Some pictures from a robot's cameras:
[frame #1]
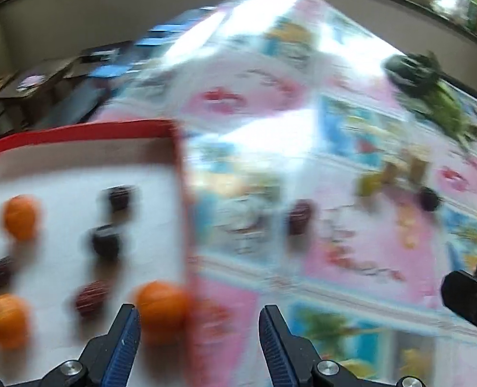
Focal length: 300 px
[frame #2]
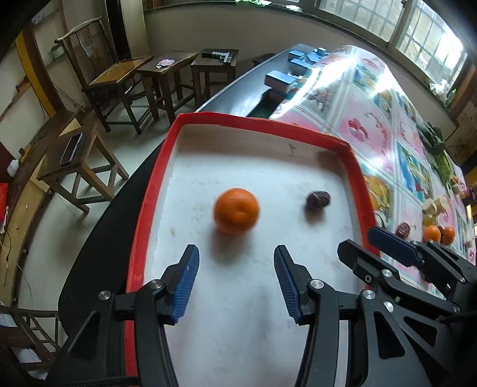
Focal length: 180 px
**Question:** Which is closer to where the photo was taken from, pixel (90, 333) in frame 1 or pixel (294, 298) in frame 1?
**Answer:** Pixel (90, 333) in frame 1, it seems.

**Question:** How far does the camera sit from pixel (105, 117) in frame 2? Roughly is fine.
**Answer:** About 1.12 m from the camera.

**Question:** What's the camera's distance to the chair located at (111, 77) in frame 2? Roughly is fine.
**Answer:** Approximately 0.77 m.

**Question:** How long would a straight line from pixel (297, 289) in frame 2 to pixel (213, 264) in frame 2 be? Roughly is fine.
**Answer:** About 0.08 m apart.

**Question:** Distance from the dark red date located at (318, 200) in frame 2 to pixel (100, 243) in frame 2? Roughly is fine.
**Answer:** Approximately 0.21 m.

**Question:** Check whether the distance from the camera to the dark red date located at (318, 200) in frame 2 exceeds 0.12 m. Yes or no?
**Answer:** yes

